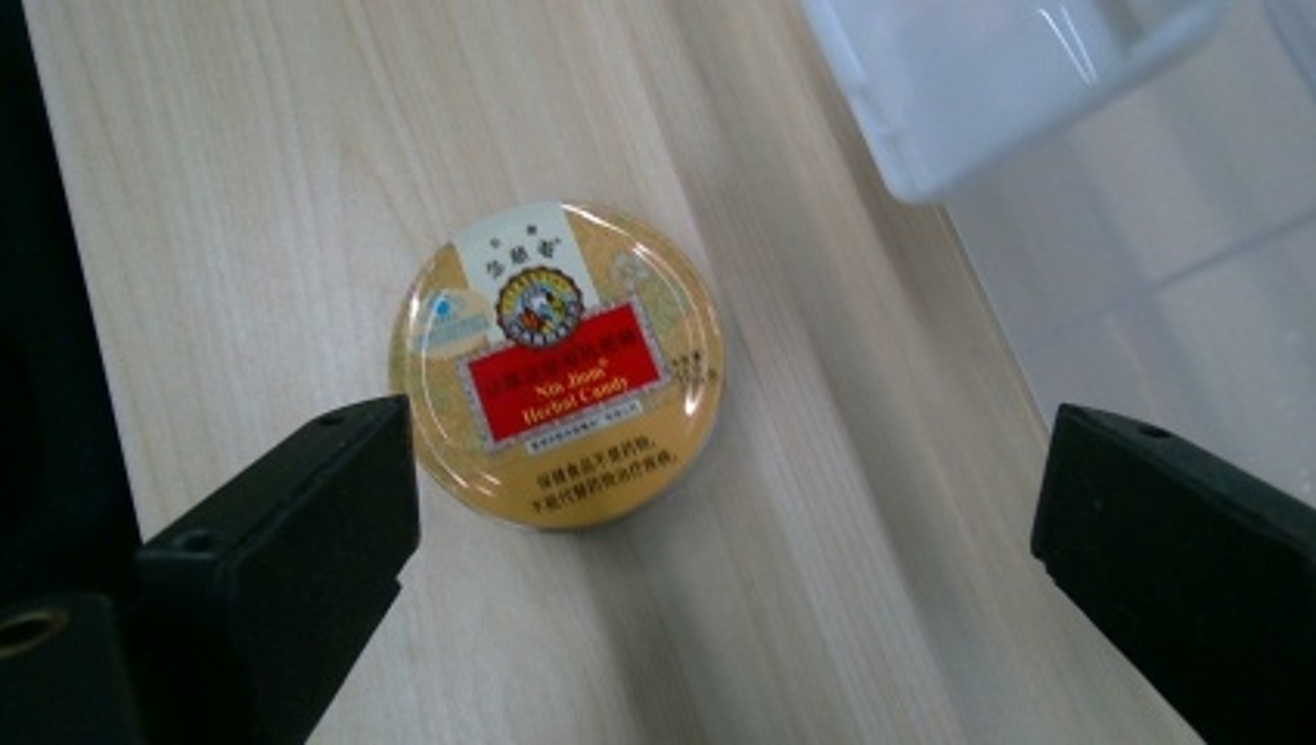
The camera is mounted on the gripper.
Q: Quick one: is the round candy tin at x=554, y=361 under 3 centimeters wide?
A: no
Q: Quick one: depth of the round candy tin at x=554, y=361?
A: Maybe 141 millimeters.
